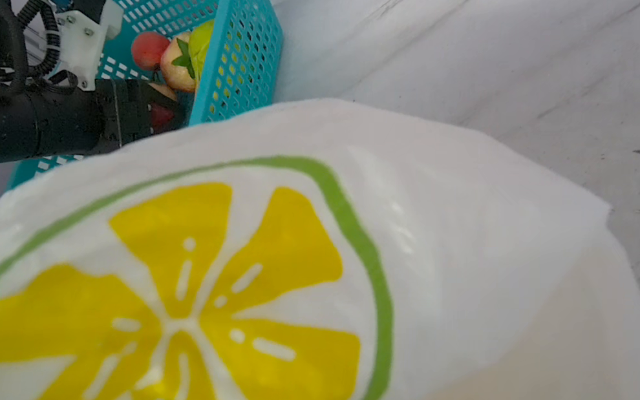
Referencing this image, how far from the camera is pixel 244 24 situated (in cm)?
36.1

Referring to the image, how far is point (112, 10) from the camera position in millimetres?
400

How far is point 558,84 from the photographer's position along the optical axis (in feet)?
0.912

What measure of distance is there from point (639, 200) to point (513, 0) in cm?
16.4

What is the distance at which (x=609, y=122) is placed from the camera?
25.4cm

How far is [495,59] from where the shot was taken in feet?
1.010

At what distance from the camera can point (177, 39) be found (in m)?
0.441

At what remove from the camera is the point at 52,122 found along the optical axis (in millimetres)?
350

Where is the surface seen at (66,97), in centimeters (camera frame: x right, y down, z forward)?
(-21.1, -8.1, 36.3)

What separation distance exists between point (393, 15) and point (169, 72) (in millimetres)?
234

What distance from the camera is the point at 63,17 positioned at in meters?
0.370

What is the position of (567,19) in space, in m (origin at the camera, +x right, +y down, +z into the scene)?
(0.168, -0.115, 0.290)

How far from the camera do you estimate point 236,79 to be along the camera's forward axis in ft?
1.135

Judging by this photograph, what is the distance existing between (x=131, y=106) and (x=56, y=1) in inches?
3.90

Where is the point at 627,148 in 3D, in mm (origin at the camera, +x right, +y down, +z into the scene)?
(175, -28, 245)
